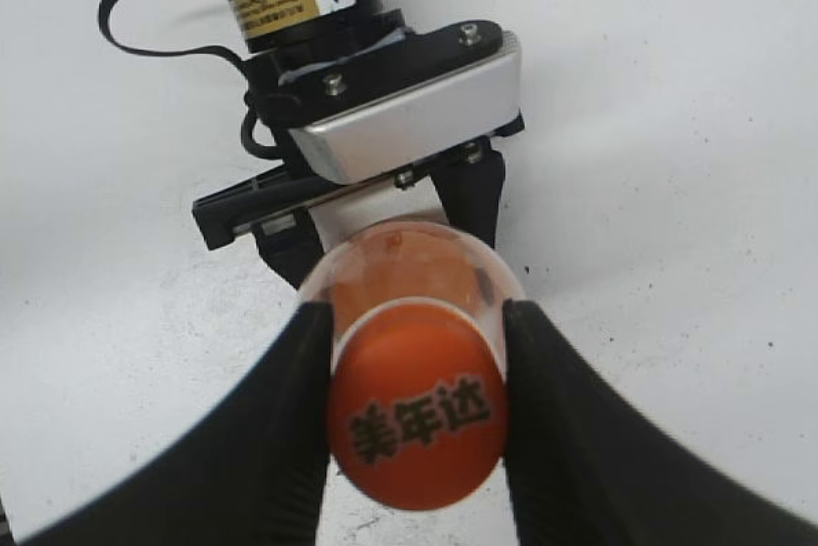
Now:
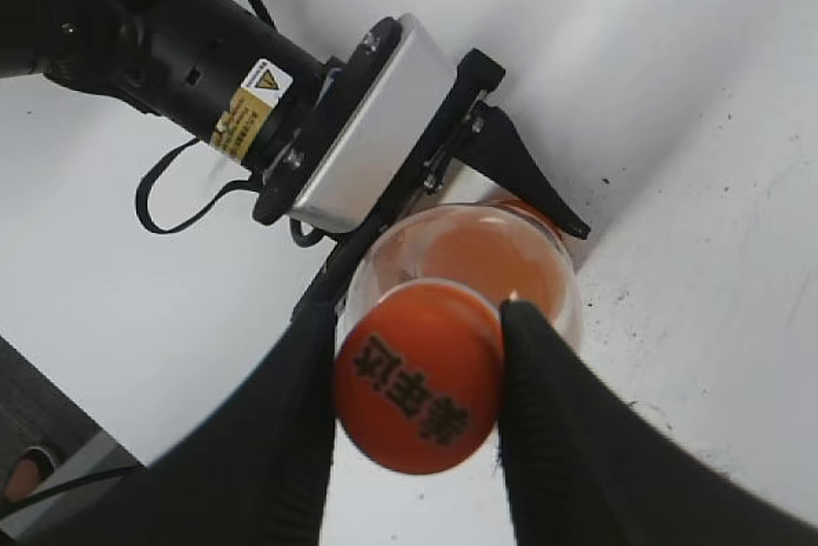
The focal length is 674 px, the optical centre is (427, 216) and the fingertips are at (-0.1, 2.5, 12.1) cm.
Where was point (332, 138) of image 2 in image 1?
[382, 93]
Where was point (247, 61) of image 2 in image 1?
out of view
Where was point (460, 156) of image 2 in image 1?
[436, 170]
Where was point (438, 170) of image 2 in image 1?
[417, 171]
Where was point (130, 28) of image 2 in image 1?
out of view
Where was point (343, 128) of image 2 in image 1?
[398, 92]
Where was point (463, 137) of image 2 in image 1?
[456, 159]
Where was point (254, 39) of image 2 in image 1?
out of view
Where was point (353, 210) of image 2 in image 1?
[355, 169]
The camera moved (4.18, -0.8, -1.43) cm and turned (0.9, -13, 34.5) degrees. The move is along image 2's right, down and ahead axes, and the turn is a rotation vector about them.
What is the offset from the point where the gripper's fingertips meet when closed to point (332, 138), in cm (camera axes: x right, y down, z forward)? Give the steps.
Match in image 1: (382, 93)
Lens distortion: small
Corrected for the turn = (382, 93) rotated by (-0.9, 13, -34.5) degrees = (468, 106)
Disparity in x = 468 - 332 = 136 px
Pixels from centre = 468 - 427 = 41 px
Depth = (focal length * move right - pixels from centre * move ahead) / disparity = (674 * 4.18 - 41 * (-1.43)) / 136 = (2817.32 - (-58.63)) / 136 = 2875.95 / 136 = 21.1 cm
Right of the camera = (x - centre x) * depth / focal length = (332 - 427) * 21.1 / 674 = -3.0 cm
Down from the camera = (y - centre y) * depth / focal length = (138 - 216) * 21.1 / 674 = -2.4 cm
Offset = (right, down, depth) - fingertips = (-3.0, -2.4, 21.1) - (-0.1, 2.5, 12.1) = (-2.9, -4.9, 9.0) cm
Between the fingers? no
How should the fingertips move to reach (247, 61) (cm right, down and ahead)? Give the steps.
Match in image 1: out of view, so can't triangulate
Depth by eye: about 26.3 cm
Right of the camera = (x - centre x) * depth / focal length = (247 - 427) * 26.3 / 674 = -7.0 cm
Down from the camera = (y - centre y) * depth / focal length = (61 - 216) * 26.3 / 674 = -6.0 cm
Offset = (right, down, depth) - fingertips = (-7.0, -6.0, 26.3) - (-0.1, 2.5, 12.1) = (-6.9, -8.5, 14.2) cm
Between the fingers? no
